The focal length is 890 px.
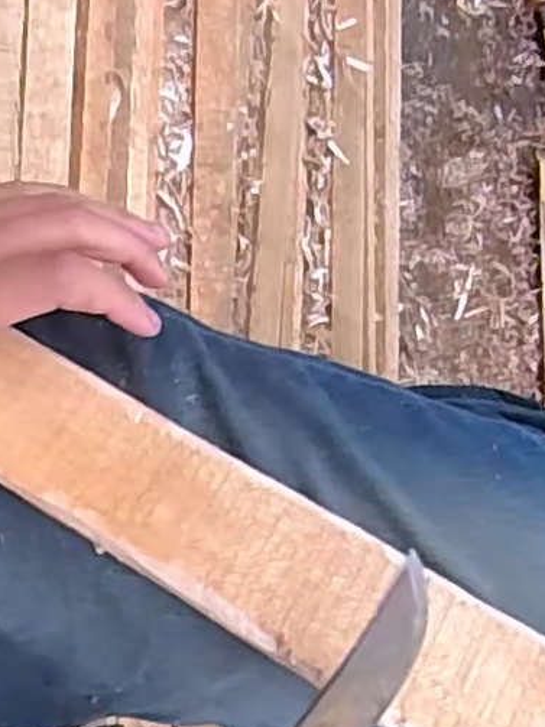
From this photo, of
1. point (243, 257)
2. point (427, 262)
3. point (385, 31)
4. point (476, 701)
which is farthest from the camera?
point (427, 262)

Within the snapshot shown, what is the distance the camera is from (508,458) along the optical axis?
31.6cm

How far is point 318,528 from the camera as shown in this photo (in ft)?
0.947

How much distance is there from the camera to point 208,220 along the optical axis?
2.190 ft

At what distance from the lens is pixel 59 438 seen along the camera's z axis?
0.308m

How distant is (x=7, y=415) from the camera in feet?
1.022

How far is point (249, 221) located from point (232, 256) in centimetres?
4.4

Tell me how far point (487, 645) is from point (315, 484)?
7.3cm

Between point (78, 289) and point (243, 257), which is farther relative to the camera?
point (243, 257)

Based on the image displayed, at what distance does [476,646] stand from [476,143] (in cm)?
81.9

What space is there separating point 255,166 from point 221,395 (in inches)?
16.33

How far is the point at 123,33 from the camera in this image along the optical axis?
0.582m

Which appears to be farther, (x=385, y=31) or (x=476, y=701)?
(x=385, y=31)

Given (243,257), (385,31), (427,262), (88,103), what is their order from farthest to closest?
1. (427,262)
2. (385,31)
3. (243,257)
4. (88,103)

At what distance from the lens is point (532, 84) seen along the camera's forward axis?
1031 mm

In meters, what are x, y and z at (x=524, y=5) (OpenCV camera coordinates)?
(0.298, -0.425, 1.018)

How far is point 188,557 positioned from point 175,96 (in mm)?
473

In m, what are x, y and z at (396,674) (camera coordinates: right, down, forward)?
(0.032, 0.079, 0.237)

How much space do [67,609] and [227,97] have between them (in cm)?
45.0

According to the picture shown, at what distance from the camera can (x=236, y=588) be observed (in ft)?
0.927

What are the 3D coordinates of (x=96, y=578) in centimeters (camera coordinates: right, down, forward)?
(-6.0, 7.3, 31.7)

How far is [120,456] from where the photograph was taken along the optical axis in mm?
303

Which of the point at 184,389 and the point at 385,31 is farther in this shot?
the point at 385,31
